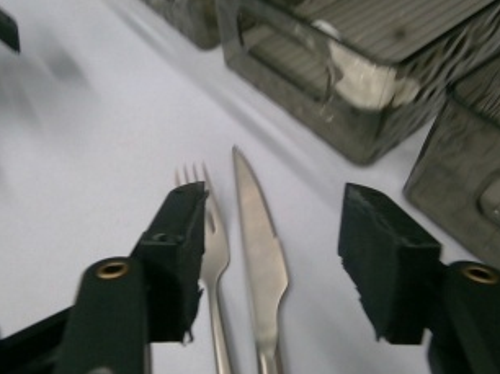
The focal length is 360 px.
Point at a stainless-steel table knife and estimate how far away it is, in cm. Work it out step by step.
Position in the image: (265, 268)
Edge pixels: (246, 264), (284, 259)
Size in pixels = √((284 − 246)² + (264 − 259)²) = 38 px
Physical size ≈ 2.0 cm
Distance = focal length × physical size / size in pixels = 360 × 2.0 / 38 = 18.9 cm
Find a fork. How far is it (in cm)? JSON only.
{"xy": [216, 258], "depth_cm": 19.1}
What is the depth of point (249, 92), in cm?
26.8
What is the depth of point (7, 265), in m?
0.205
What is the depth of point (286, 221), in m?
0.203
